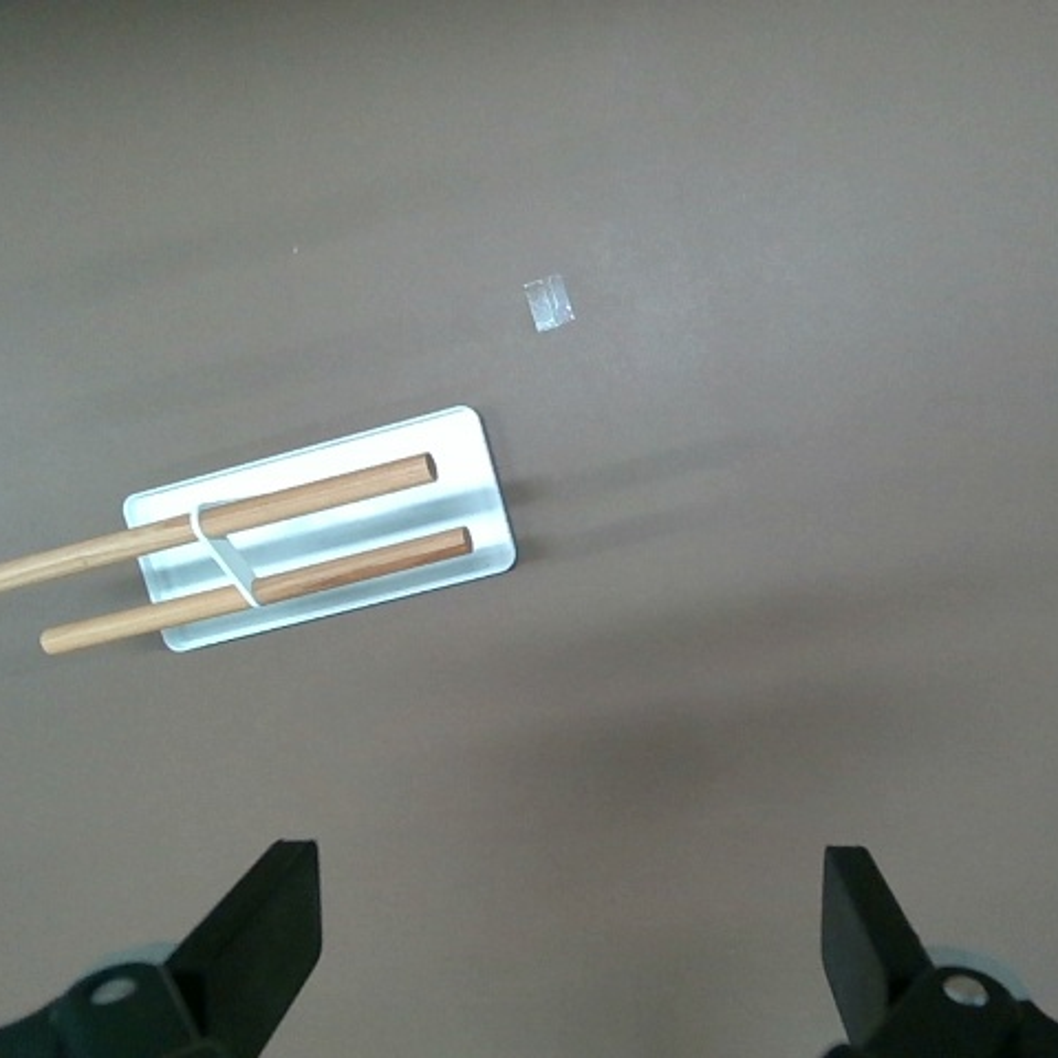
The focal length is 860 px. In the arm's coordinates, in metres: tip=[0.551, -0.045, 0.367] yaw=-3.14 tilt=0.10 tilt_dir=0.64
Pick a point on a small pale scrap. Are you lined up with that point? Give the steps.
Small pale scrap: pixel (549, 307)
Where the gripper would land: (658, 551)
Error right in the image ≈ -0.065 m
Error up in the image ≈ 0.149 m
Image right, in the arm's axes = (cos(yaw), sin(yaw)) = (cos(-3.14), sin(-3.14)) = (-1.000, -0.002)
Image up, in the arm's axes = (-sin(yaw), cos(yaw)) = (0.002, -1.000)
Move = error right * image right + error up * image up = -0.065 * (-1.000, -0.002) + 0.149 * (0.002, -1.000) = (0.065, -0.149) m
Target = tip + move = (0.551, -0.045) + (0.065, -0.149) = (0.616, -0.194) m
Length of the move = sqrt(0.065^2 + (-0.149)^2) = 0.163 m
Lined up (within 0.02 m)? 0.163 >= 0.02, so no
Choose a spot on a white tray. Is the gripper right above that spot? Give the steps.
White tray: pixel (461, 497)
Where the gripper would land: (658, 551)
Error right in the image ≈ -0.121 m
Error up in the image ≈ 0.035 m
Image right, in the arm's axes = (cos(yaw), sin(yaw)) = (cos(-3.14), sin(-3.14)) = (-1.000, -0.002)
Image up, in the arm's axes = (-sin(yaw), cos(yaw)) = (0.002, -1.000)
Move = error right * image right + error up * image up = -0.121 * (-1.000, -0.002) + 0.035 * (0.002, -1.000) = (0.121, -0.035) m
Target = tip + move = (0.551, -0.045) + (0.121, -0.035) = (0.672, -0.080) m
Length of the move = sqrt(0.121^2 + (-0.035)^2) = 0.126 m
Lined up (within 0.02 m)? 0.126 >= 0.02, so no
